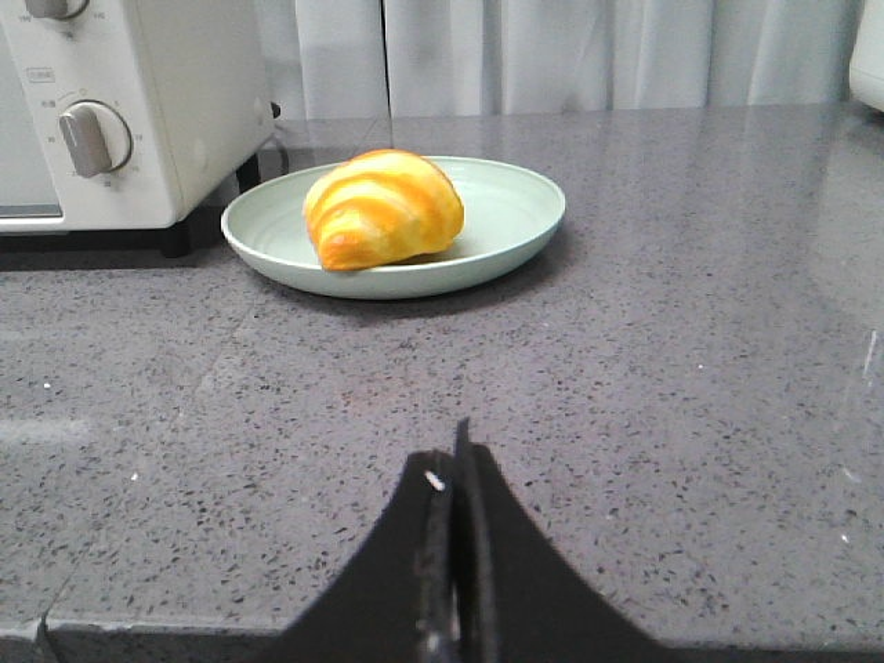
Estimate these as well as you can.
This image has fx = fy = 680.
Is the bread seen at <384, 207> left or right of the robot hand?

Left.

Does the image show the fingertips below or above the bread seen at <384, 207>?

Below.

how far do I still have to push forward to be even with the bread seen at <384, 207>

About 0.216 m.

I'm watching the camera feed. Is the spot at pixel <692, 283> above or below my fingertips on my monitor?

Above.

